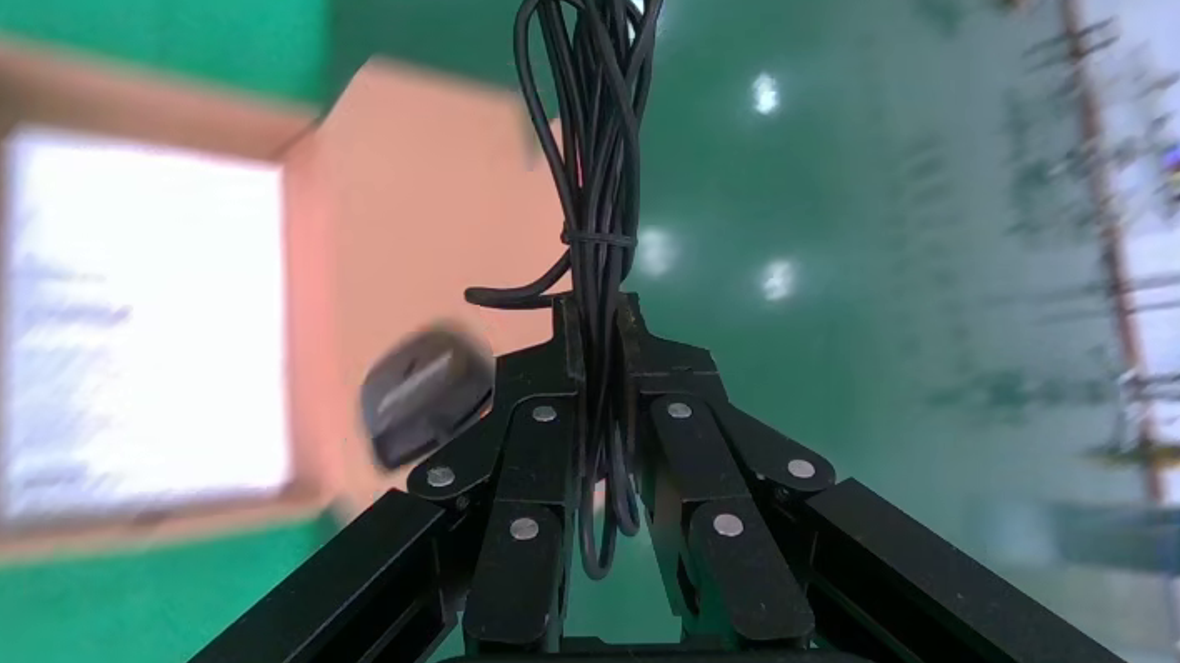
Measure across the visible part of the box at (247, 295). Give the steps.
True span ~ 26.3 cm
Edges: (233, 530), (259, 98)
Span in pixels = sqrt((259 - 233)**2 + (530 - 98)**2) = 433 px
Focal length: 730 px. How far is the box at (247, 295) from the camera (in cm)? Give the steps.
Depth = focal length * true span / span in pixels = 730 * 26.3 / 433 = 44.3 cm
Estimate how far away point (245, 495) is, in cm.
42.0
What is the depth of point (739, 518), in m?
0.09
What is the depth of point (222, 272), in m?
0.42
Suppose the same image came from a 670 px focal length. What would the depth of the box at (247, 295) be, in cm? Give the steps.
Depth = focal length * true span / span in pixels = 670 * 26.3 / 433 = 40.7 cm
